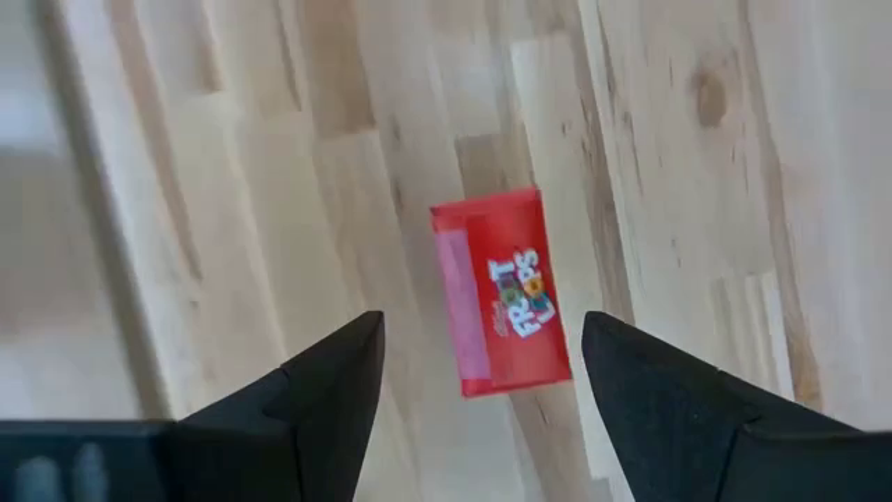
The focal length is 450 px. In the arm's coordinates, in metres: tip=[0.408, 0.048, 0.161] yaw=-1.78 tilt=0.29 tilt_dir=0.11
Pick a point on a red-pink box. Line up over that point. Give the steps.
Red-pink box: pixel (505, 292)
Going straight down, the gripper lands at: (491, 298)
Offset right in the image ≈ 0.005 m
Offset up in the image ≈ 0.002 m
Image right, in the arm's axes = (cos(yaw), sin(yaw)) = (cos(-1.78), sin(-1.78)) = (-0.208, -0.978)
Image up, in the arm's axes = (-sin(yaw), cos(yaw)) = (0.978, -0.208)
Move = offset right × image right + offset up × image up = 0.005 × (-0.208, -0.978) + 0.002 × (0.978, -0.208) = (0.001, -0.005) m
Goal = tip + move = (0.408, 0.048) + (0.001, -0.005) = (0.409, 0.043) m
Distance to move = √(0.001² + (-0.005)²) = 0.005 m
Lined up before moving (within 0.02 m)? 0.005 < 0.02, so yes
